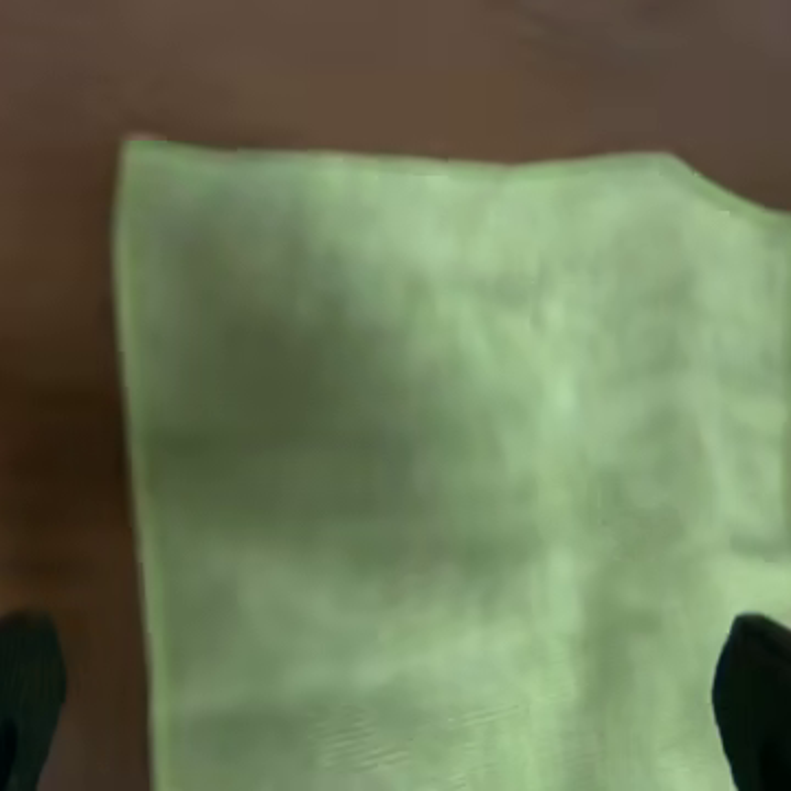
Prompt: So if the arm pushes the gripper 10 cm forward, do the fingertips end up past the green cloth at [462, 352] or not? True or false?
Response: False

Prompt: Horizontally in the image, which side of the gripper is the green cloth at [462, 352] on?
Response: right

